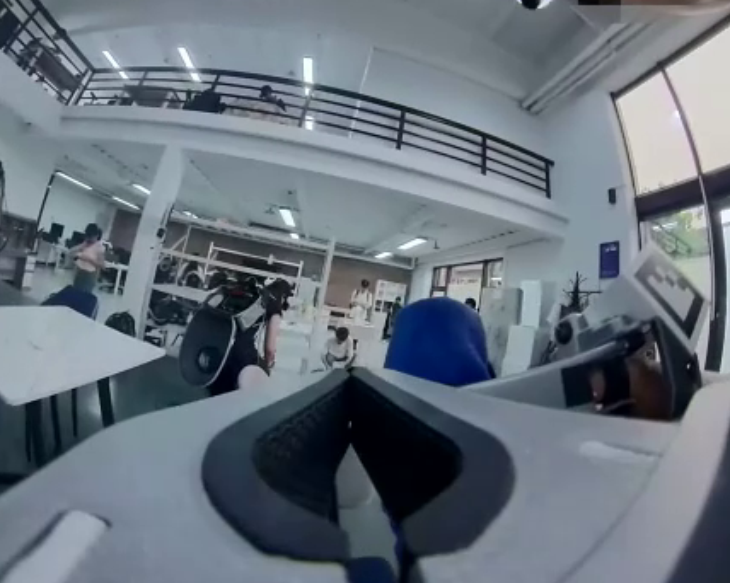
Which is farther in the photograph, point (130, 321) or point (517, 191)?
point (517, 191)

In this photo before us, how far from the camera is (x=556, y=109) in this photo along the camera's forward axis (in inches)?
127.39

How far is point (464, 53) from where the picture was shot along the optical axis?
3.170 m

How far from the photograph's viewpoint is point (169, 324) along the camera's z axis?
257.9cm

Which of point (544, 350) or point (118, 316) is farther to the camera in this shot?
point (544, 350)

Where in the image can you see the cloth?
[437, 340]

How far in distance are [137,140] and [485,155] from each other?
15.984ft

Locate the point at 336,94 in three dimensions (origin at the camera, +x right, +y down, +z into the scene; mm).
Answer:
(-368, -2651, 2821)

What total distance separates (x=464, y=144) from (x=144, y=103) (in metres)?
5.053

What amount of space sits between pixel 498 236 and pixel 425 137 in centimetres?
274.1

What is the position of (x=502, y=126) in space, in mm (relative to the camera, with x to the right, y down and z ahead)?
(2399, -2706, 3512)

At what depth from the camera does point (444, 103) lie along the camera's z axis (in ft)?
10.984

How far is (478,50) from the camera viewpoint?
316.8 centimetres

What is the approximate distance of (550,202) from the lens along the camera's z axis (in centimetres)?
317.3

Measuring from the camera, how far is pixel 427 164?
280.2cm

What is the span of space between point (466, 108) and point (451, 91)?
1.314 feet

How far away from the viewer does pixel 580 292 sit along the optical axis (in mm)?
2749
